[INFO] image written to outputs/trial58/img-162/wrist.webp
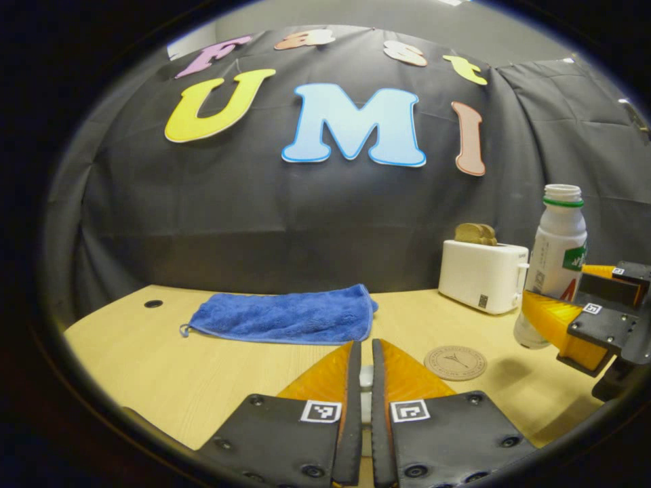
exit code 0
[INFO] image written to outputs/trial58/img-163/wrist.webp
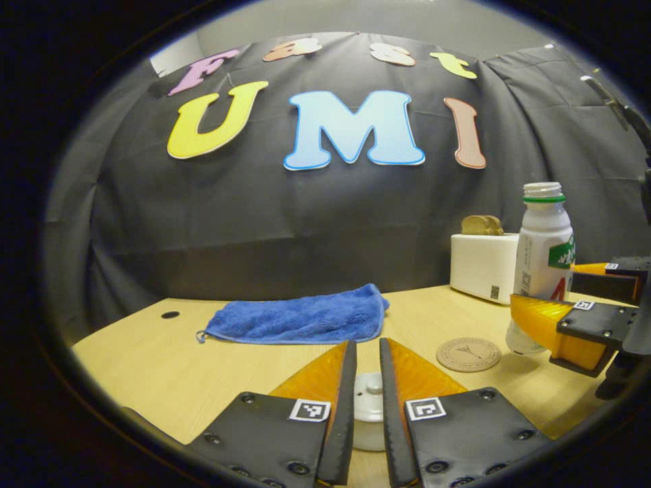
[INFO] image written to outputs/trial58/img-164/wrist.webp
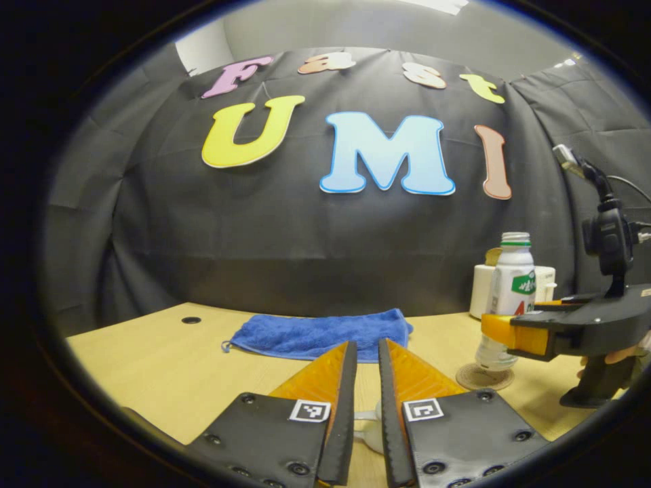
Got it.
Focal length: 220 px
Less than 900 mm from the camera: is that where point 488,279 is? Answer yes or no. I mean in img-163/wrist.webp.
Yes.
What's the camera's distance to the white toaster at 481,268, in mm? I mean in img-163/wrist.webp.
Roughly 417 mm.
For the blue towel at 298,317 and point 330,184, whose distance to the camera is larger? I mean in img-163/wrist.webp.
Point 330,184.
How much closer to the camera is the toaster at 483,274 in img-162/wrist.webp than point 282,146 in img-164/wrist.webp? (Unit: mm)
231 mm.
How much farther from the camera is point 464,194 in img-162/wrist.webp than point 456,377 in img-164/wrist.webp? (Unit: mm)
354 mm.
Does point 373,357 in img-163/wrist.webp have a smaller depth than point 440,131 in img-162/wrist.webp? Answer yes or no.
Yes.
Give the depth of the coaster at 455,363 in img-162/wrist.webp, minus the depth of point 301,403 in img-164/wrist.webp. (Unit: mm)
154 mm.
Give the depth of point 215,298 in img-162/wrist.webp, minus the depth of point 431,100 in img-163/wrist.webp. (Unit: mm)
-125 mm.
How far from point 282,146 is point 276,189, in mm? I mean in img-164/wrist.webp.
Roughly 170 mm.
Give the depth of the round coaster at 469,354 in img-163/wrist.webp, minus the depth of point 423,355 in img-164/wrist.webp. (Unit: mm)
-109 mm.
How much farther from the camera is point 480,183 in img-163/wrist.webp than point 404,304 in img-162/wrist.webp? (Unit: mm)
75 mm.
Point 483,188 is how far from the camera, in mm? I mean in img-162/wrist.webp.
Roughly 583 mm.
